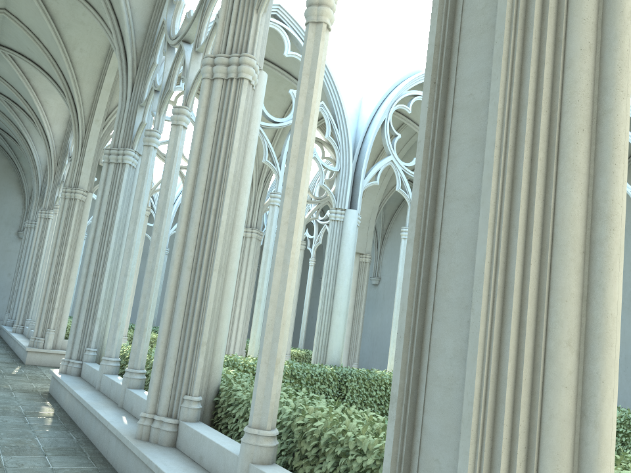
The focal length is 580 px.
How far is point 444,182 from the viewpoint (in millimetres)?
2543

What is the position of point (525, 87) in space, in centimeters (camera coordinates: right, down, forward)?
(81, -57, 226)

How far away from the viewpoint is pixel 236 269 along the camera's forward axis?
5.71 metres

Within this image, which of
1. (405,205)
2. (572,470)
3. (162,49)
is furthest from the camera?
(405,205)

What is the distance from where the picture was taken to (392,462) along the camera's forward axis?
238cm

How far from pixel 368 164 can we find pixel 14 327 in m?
11.4

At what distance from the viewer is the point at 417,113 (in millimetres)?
14705

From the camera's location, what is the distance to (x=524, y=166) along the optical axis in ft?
7.20

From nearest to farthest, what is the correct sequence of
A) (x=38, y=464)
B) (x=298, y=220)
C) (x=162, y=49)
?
(x=298, y=220)
(x=38, y=464)
(x=162, y=49)

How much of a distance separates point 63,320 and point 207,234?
941cm

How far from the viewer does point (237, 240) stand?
5.71 metres

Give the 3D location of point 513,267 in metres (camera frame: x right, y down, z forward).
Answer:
(0.72, 0.11, 2.14)

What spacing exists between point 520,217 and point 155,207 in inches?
878

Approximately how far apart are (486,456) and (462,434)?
11 cm

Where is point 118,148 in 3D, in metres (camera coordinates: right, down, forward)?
(-3.27, -1.46, 9.65)

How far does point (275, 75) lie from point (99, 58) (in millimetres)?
4141

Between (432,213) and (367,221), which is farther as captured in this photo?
(367,221)

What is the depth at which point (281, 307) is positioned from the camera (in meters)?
4.10

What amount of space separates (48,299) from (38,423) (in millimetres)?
6838

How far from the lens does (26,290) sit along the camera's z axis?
17.1 meters

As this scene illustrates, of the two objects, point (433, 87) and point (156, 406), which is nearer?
point (433, 87)

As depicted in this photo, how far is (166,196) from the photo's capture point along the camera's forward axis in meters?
7.12
